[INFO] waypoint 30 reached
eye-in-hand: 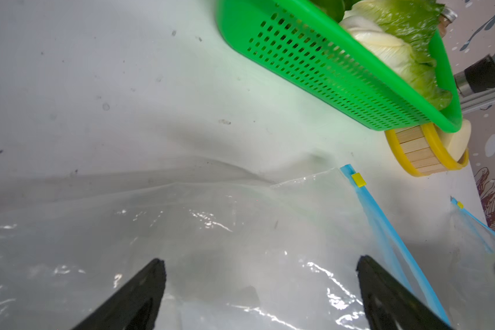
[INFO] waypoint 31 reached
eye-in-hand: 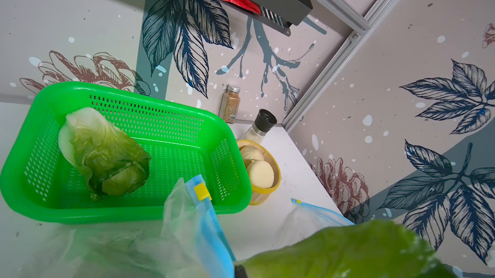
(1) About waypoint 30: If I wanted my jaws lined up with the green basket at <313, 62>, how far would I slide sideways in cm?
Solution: right 5.6
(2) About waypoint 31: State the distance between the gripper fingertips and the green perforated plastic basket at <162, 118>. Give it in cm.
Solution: 43.6
